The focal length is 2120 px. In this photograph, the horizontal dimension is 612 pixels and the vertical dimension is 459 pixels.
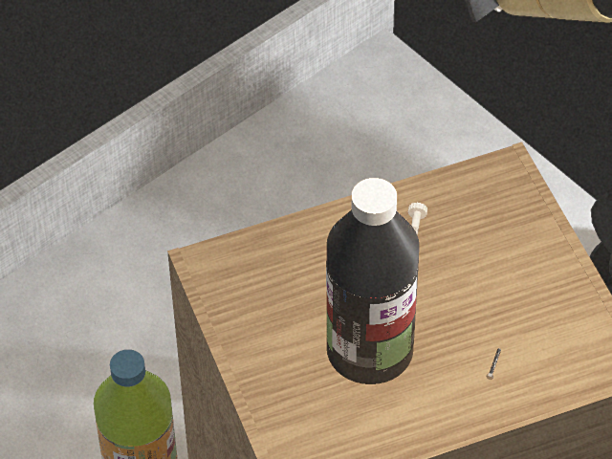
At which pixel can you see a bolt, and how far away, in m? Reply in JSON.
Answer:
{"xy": [417, 214], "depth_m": 1.607}

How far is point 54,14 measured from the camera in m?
3.602

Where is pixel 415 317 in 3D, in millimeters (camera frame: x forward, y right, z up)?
(1561, 81, -65)

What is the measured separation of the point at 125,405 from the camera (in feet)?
6.003

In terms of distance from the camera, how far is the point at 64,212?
6.942 ft

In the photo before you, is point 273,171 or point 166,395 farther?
point 273,171

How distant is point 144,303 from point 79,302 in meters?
0.065

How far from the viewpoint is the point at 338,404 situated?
1.516 meters

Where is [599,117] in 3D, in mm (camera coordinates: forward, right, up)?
(3453, 478, 183)

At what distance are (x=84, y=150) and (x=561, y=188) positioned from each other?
492 millimetres

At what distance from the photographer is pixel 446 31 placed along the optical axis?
357.2cm

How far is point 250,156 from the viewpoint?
7.243ft

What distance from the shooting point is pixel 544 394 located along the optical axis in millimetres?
1519

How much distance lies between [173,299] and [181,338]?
0.039 metres

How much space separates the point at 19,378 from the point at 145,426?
0.244 meters

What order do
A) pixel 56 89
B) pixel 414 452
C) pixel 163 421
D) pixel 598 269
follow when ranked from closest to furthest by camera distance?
pixel 414 452 → pixel 163 421 → pixel 598 269 → pixel 56 89

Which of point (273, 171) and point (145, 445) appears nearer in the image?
point (145, 445)

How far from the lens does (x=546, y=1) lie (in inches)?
75.27
